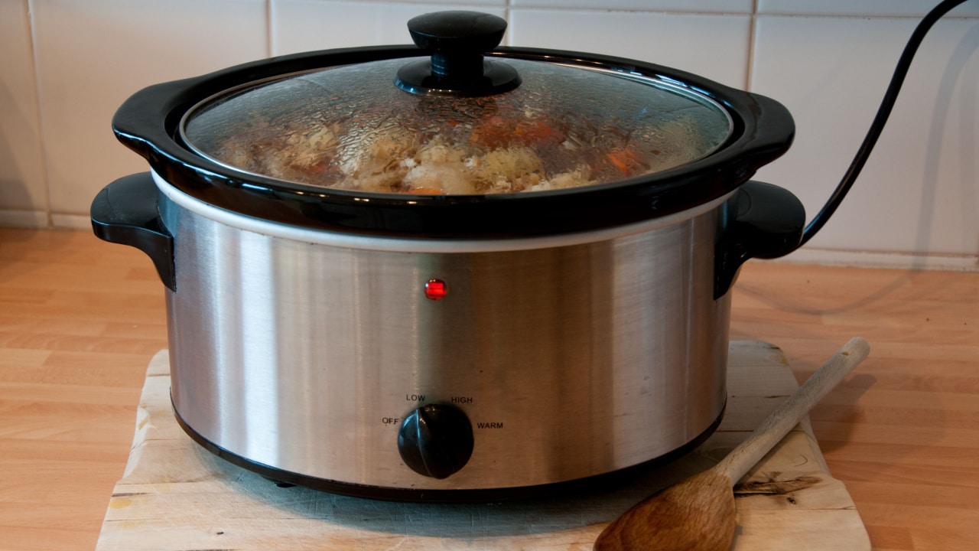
Question: Sanity check: how long is the wooden cutting board near column 307, row 518 really?
a. 1.254 m b. 0.407 m c. 0.715 m
Answer: b

Question: Which one is physically bigger: the glass lid near column 455, row 126, or the slow cooker near column 448, row 257?
a. the glass lid b. the slow cooker
Answer: b

Question: How distant is the glass lid near column 455, row 126 from the wooden cutting board near column 307, row 518?
a. 0.231 m b. 0.073 m c. 0.130 m d. 0.041 m
Answer: a

Question: The spoon handle near column 792, row 411: how wide?
Answer: 0.013 m.

